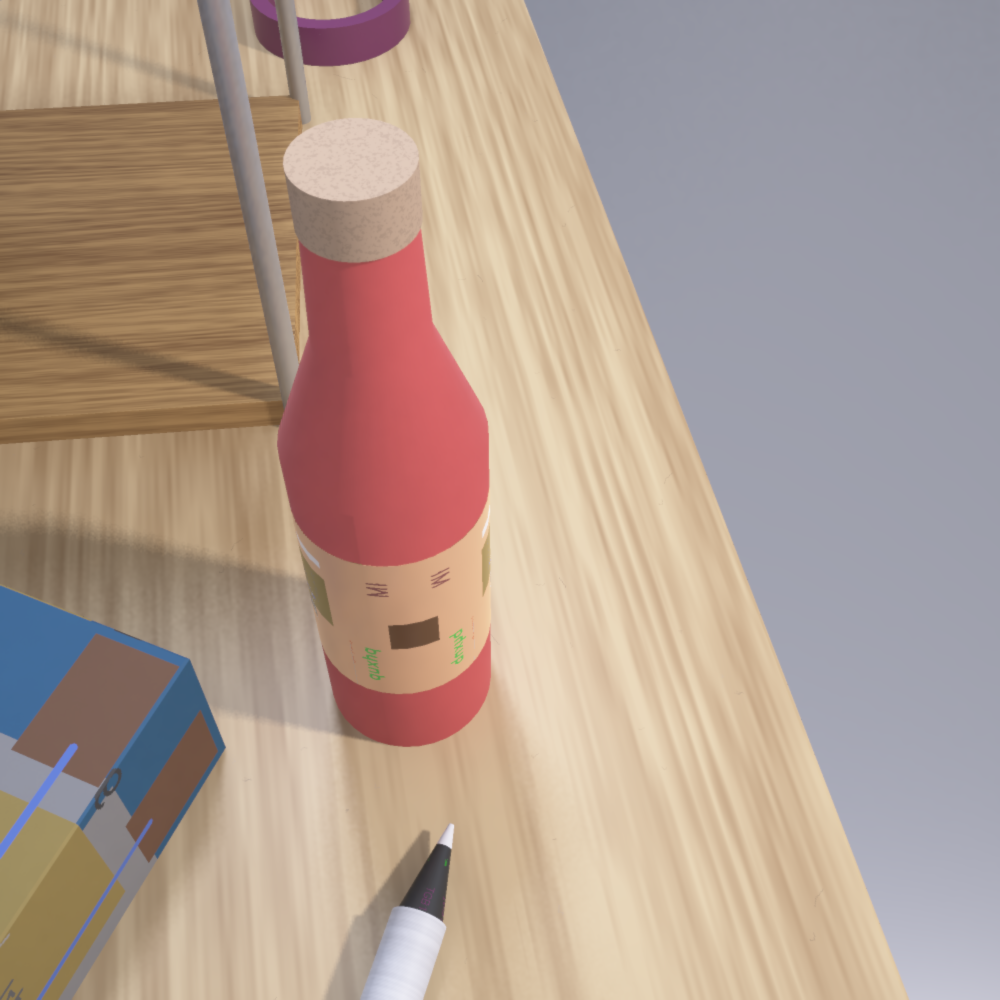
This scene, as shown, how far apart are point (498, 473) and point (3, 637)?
0.687 feet

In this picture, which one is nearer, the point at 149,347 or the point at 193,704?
the point at 193,704

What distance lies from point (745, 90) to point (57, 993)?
208.1 cm

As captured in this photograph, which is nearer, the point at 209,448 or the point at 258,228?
the point at 258,228

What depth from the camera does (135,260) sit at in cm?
56.3

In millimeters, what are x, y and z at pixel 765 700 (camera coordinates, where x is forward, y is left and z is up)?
(438, -98, -74)

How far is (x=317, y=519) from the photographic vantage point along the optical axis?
32.7cm

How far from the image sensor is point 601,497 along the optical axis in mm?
496

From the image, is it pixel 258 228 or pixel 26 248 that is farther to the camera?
pixel 26 248

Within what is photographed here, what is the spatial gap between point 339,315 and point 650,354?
28.9 cm

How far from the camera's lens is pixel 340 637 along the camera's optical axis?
37.7 cm

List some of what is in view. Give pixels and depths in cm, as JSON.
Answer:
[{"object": "bottle", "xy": [384, 448], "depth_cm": 30.5}]

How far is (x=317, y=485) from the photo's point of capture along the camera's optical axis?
1.039 feet

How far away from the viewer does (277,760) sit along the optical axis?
0.423 m

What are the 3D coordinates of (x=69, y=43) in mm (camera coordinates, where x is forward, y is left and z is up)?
(704, 257, 272)

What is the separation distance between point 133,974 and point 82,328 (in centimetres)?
28.7

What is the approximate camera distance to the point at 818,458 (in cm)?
161.6

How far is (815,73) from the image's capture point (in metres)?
2.181
